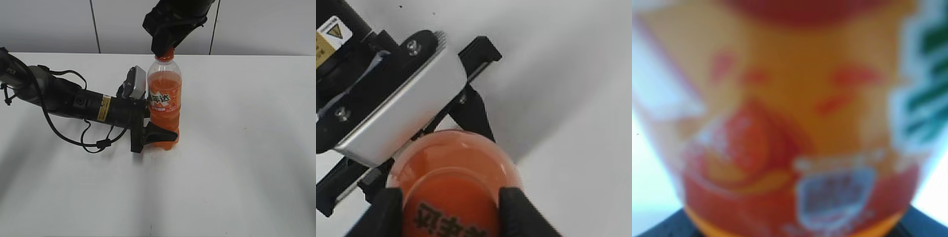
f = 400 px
Measured from the fingertips, the orange cap at (451, 226) is 1.1 centimeters away.
